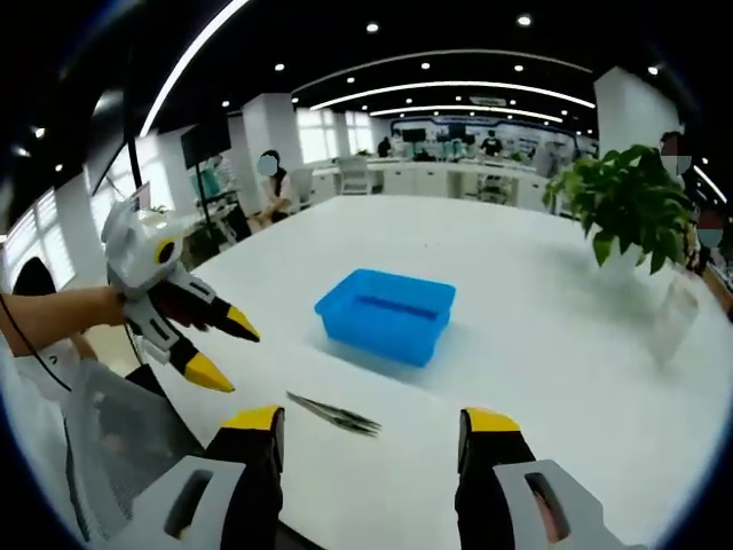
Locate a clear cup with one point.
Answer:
[676, 315]

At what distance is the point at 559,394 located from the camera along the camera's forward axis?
0.684 feet

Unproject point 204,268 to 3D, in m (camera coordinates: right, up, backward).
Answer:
(-0.539, 0.081, -0.658)

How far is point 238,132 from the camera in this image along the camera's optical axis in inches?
138.38

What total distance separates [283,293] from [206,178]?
1.669 m

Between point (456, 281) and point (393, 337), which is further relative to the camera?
point (456, 281)

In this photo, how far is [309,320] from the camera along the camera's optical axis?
387mm

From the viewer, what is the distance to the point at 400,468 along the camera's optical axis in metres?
0.185

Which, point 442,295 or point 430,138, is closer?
point 442,295

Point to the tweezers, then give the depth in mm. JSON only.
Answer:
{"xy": [335, 414], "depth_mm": 243}

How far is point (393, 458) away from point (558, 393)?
211mm

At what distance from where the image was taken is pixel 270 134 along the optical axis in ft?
10.635

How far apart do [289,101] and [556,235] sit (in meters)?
4.739

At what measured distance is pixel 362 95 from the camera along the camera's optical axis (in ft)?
13.031

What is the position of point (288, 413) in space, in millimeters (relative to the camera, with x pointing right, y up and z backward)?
(-94, -138, -246)

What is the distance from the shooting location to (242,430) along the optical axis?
72 millimetres

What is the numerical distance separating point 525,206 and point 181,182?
16.845ft

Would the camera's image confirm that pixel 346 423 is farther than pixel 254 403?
No

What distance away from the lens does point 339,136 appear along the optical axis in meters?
5.132
